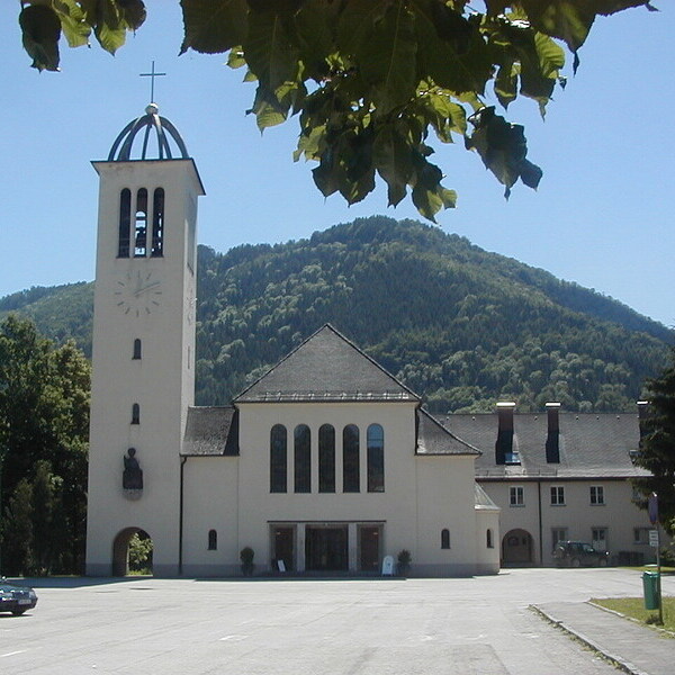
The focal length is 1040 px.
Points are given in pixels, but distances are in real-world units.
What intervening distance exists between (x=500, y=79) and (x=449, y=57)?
43 centimetres

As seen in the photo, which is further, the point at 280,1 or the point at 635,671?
the point at 635,671

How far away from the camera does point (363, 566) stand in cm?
5112

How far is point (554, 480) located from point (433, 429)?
13.3 meters

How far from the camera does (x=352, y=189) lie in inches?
153

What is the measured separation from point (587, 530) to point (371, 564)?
58.7 feet

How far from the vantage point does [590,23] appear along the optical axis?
2656mm

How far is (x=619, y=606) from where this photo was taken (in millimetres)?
25375

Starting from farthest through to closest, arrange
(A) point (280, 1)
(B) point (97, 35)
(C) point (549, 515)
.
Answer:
(C) point (549, 515) → (B) point (97, 35) → (A) point (280, 1)

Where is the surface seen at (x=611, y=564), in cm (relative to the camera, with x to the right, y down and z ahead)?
(1613, 1335, 6153)

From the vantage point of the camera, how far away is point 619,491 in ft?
208

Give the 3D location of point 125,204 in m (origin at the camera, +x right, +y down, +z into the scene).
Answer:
(-11.00, -6.91, 54.19)

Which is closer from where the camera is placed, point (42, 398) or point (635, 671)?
point (635, 671)

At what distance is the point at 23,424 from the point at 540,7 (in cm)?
5746

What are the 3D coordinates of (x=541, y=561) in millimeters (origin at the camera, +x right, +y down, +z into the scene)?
(12314, 13535, 63000)

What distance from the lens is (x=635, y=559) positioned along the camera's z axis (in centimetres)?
6178

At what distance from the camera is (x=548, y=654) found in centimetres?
1677

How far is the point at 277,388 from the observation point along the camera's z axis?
53031mm

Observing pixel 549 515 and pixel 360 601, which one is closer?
pixel 360 601

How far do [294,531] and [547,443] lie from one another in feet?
73.3

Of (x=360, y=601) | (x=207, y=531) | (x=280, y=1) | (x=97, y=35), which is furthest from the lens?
(x=207, y=531)

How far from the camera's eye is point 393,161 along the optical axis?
12.1 ft

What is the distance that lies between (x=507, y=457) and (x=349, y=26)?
65216 millimetres
